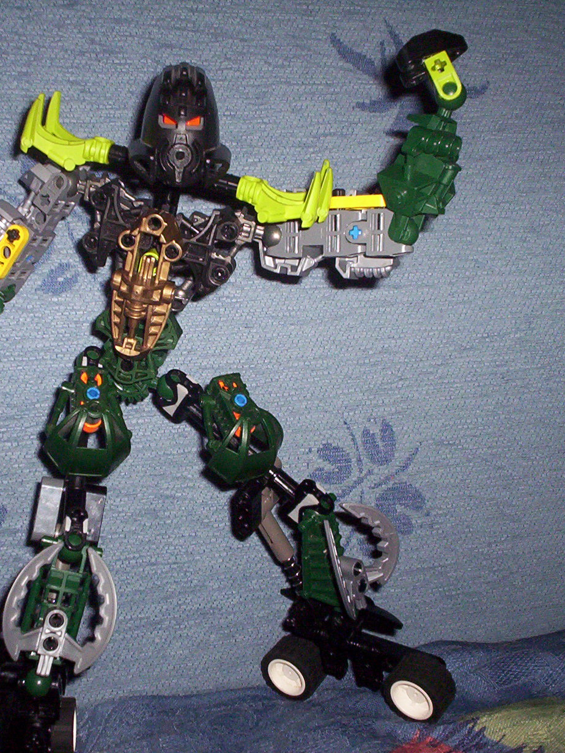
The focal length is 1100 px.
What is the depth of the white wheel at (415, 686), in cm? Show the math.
Edges: (441, 661), (399, 713)
True span ~ 2.6 cm
Span in the image = sqrt((441 - 399)**2 + (713 - 661)**2) = 67 px
Distance from the camera = focal length * true span / span in the image = 1100 * 2.6 / 67 = 42.7 cm
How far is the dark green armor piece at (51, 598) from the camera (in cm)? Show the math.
Edges: (84, 548), (23, 631)
True span ~ 3.9 cm
Span in the image = sqrt((84 - 23)**2 + (631 - 548)**2) = 103 px
Distance from the camera = focal length * true span / span in the image = 1100 * 3.9 / 103 = 41.7 cm
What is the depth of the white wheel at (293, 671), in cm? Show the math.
Edges: (272, 648), (318, 686)
True span ~ 2.5 cm
Span in the image = sqrt((318 - 272)**2 + (686 - 648)**2) = 60 px
Distance from the camera = focal length * true span / span in the image = 1100 * 2.5 / 60 = 45.8 cm
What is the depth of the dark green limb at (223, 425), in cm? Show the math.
Edges: (175, 369), (263, 474)
True span ~ 4.9 cm
Span in the image = sqrt((263 - 175)**2 + (474 - 369)**2) = 137 px
Distance from the camera = focal length * true span / span in the image = 1100 * 4.9 / 137 = 39.3 cm
